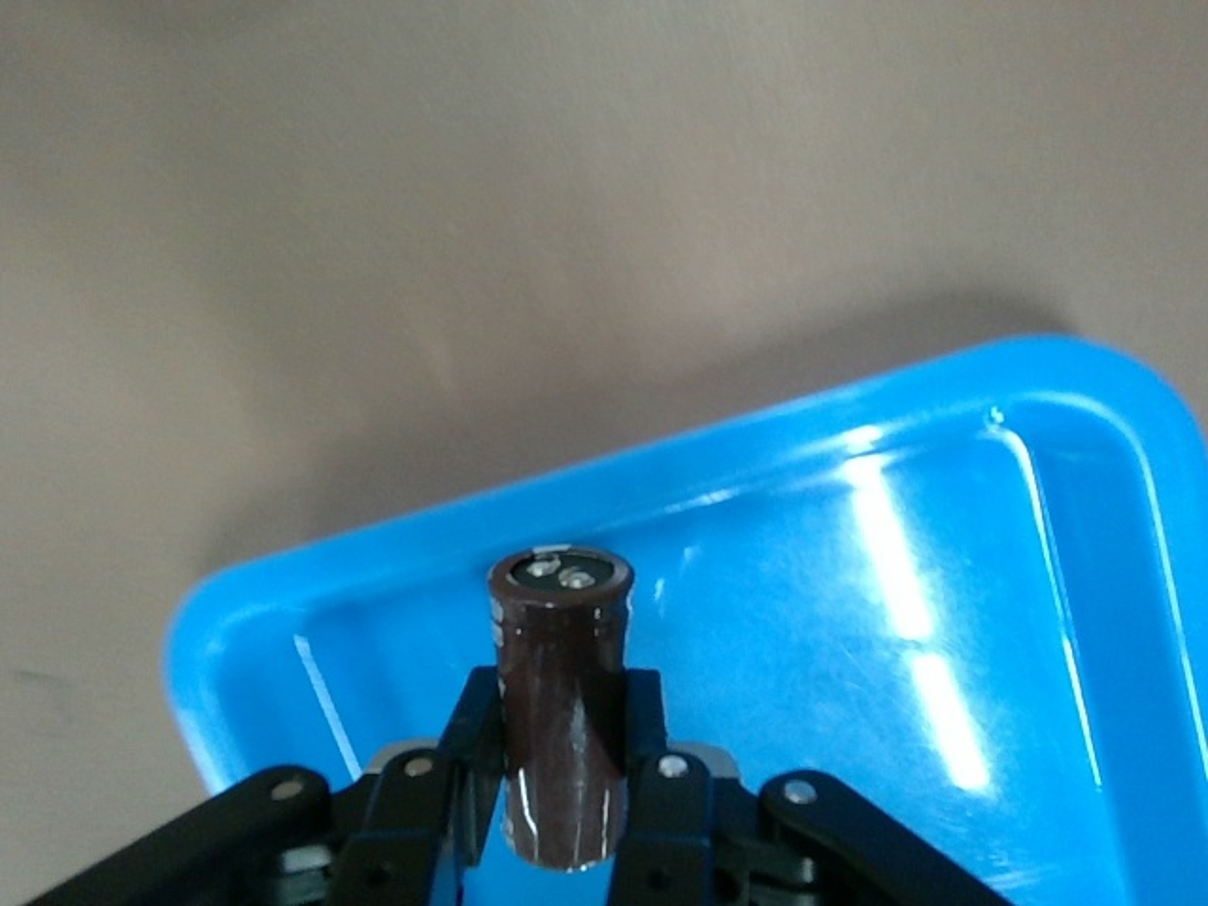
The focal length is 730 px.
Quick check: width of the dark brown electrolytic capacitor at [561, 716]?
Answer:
2.5 centimeters
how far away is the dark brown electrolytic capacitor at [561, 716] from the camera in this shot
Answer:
14.1 centimeters
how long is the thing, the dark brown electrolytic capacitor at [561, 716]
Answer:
6.6 centimeters
